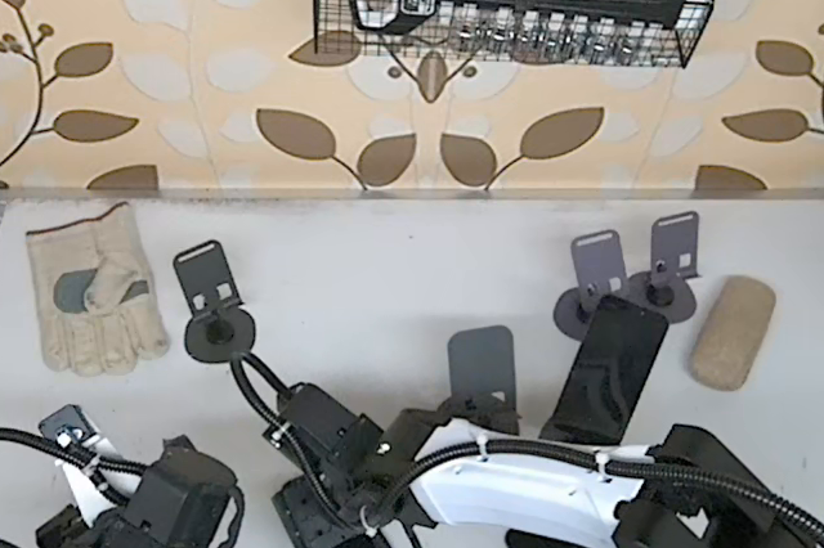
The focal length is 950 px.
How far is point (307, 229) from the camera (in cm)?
121.8
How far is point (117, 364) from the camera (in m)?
1.050
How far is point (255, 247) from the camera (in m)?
1.230
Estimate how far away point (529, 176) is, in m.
1.238
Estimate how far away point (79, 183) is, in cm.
126.8
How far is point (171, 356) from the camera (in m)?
1.081
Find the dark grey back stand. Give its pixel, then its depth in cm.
(220, 328), 109.7 cm
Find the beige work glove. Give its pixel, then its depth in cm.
(92, 279), 112.7 cm
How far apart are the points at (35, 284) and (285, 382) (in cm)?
44.8
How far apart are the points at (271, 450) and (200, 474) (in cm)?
13.8
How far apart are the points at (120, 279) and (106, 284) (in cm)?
1.7
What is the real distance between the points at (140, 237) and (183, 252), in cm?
20.5
